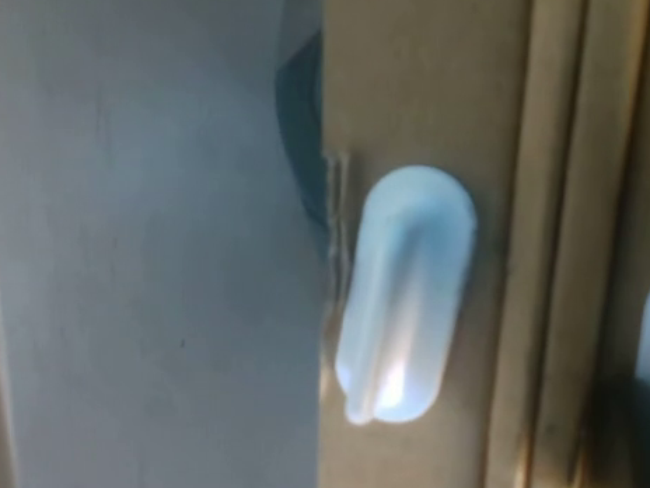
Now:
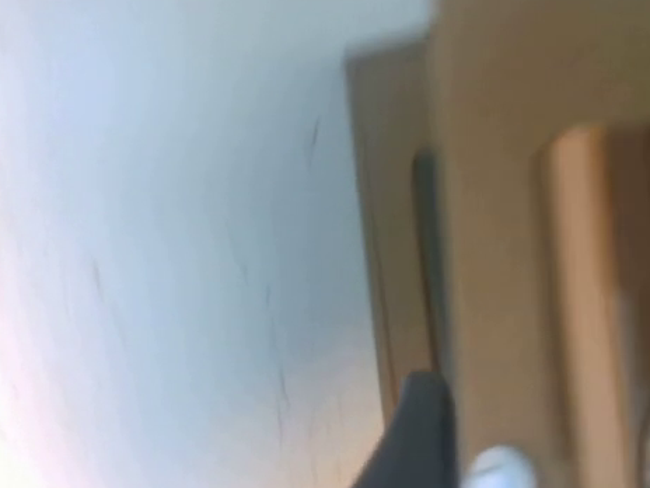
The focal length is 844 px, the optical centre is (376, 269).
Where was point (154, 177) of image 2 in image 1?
out of view
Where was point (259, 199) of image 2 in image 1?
out of view
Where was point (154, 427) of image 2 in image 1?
out of view
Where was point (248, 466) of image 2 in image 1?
out of view
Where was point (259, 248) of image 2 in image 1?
out of view
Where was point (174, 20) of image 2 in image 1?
out of view
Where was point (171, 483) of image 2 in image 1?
out of view
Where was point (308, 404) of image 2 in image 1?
out of view
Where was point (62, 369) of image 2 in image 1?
out of view
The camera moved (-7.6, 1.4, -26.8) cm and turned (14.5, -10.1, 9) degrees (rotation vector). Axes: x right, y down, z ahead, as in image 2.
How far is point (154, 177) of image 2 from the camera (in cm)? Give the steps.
Match in image 1: out of view, so can't triangulate
Estimated depth ≈ 31.0 cm
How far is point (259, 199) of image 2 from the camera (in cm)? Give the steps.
Match in image 1: out of view, so can't triangulate
Estimated depth ≈ 35.9 cm
